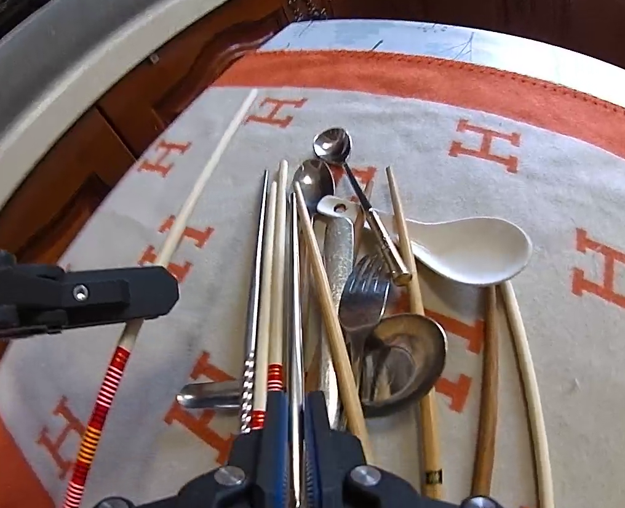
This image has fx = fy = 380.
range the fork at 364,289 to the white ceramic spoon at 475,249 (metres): 0.057
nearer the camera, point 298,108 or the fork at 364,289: fork at 364,289
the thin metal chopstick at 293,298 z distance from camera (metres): 0.178
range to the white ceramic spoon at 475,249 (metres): 0.168
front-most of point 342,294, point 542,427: point 542,427
